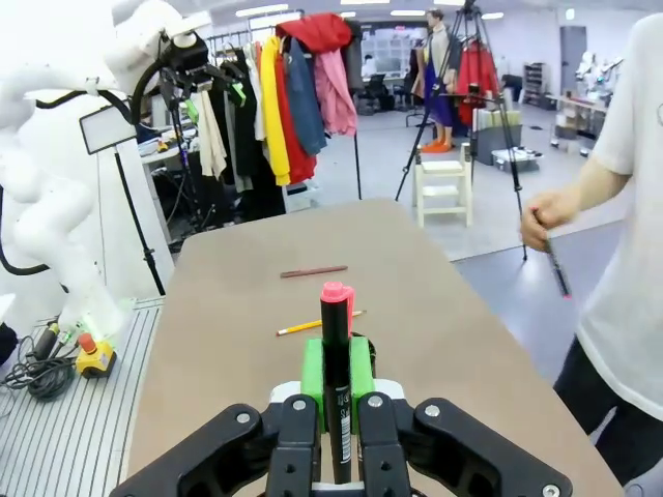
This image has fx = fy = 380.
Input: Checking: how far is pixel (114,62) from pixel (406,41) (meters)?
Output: 5.861
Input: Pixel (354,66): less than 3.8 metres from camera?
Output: yep
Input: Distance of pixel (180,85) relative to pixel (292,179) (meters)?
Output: 1.387
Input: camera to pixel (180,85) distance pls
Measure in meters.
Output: 0.572
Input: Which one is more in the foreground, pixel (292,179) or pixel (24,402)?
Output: pixel (24,402)
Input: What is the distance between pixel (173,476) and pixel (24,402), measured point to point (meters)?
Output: 0.982
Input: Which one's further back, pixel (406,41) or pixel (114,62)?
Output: pixel (406,41)
